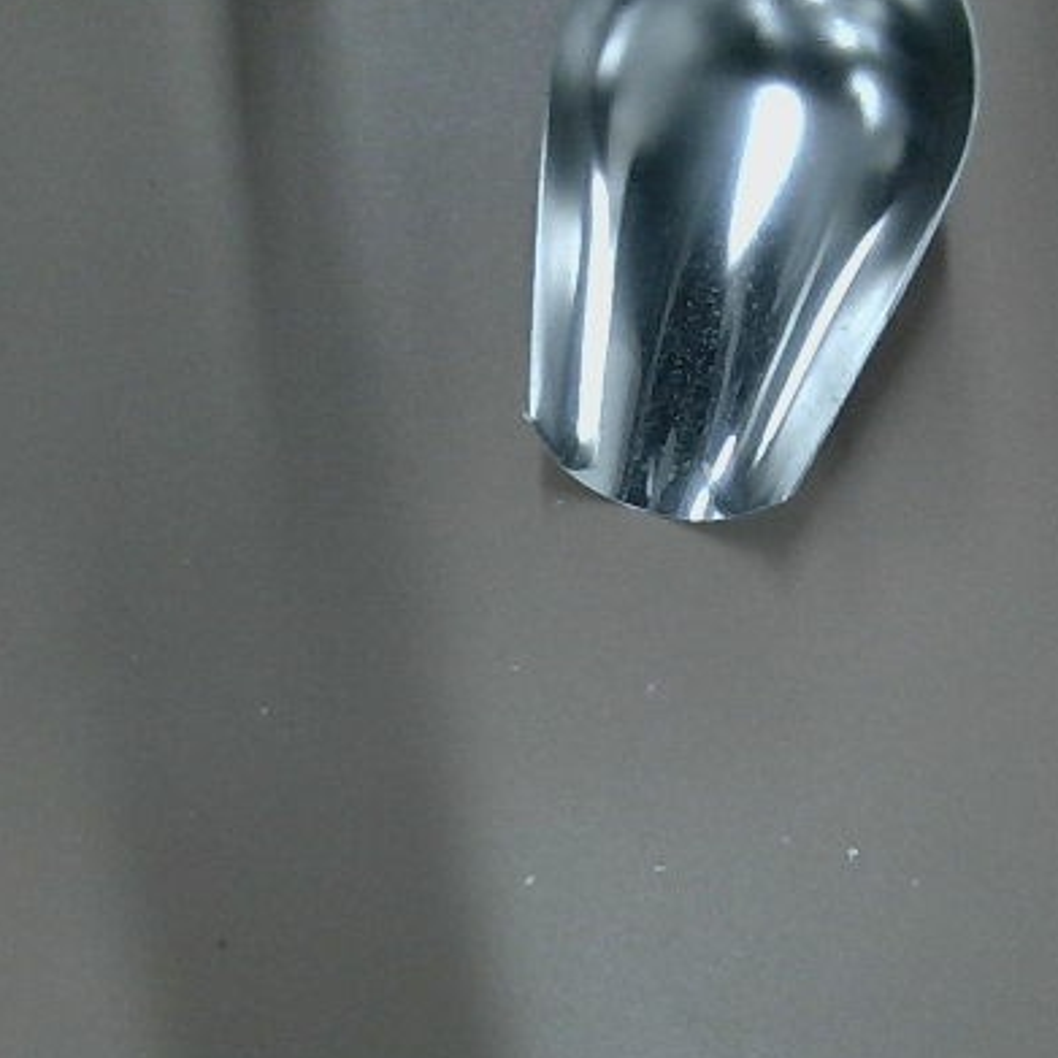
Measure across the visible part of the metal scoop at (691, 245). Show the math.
Real size ≈ 8.9 cm
Endpoints: (540, 238), (921, 258)
Size in pixels = √((921 - 540)² + (258 - 238)²) = 382 px
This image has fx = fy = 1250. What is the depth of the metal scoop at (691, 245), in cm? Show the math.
Distance from the camera = focal length × real size / size in pixels = 1250 × 8.9 / 382 = 29.1 cm
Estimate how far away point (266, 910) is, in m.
0.331
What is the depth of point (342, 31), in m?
0.318
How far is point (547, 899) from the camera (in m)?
0.332
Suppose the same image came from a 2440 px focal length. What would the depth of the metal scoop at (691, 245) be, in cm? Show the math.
Distance from the camera = focal length × real size / size in pixels = 2440 × 8.9 / 382 = 56.8 cm
